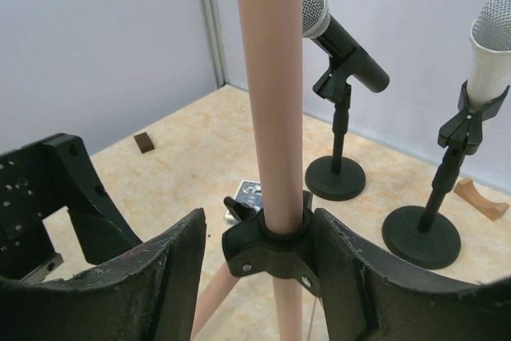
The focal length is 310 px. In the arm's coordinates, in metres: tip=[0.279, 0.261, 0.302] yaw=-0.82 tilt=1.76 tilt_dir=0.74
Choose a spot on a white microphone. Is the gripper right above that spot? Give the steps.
White microphone: pixel (509, 25)
Where the gripper would land: (260, 214)
Error right in the picture ≈ 0.188 m
Error up in the picture ≈ 0.141 m
Picture right, in the arm's axes = (cos(yaw), sin(yaw)) = (cos(-0.82), sin(-0.82)) = (0.682, -0.731)
Picture up, in the arm's axes = (-sin(yaw), cos(yaw)) = (0.731, 0.682)
Move = error right × picture right + error up × picture up = 0.188 × (0.682, -0.731) + 0.141 × (0.731, 0.682) = (0.231, -0.041) m
Goal = tip + move = (0.279, 0.261) + (0.231, -0.041) = (0.510, 0.220) m
Distance to move = √(0.231² + (-0.041)²) = 0.235 m
Lined up (within 0.02 m)? 0.235 ≥ 0.02, so no
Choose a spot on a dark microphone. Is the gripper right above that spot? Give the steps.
Dark microphone: pixel (323, 30)
Where the gripper would land: (260, 214)
Error right in the picture ≈ 0.070 m
Error up in the picture ≈ 0.273 m
Picture right, in the arm's axes = (cos(yaw), sin(yaw)) = (cos(-0.82), sin(-0.82)) = (0.682, -0.731)
Picture up, in the arm's axes = (-sin(yaw), cos(yaw)) = (0.731, 0.682)
Move = error right × picture right + error up × picture up = 0.070 × (0.682, -0.731) + 0.273 × (0.731, 0.682) = (0.247, 0.135) m
Goal = tip + move = (0.279, 0.261) + (0.247, 0.135) = (0.526, 0.396) m
Distance to move = √(0.247² + 0.135²) = 0.281 m
Lined up (within 0.02 m)? 0.281 ≥ 0.02, so no
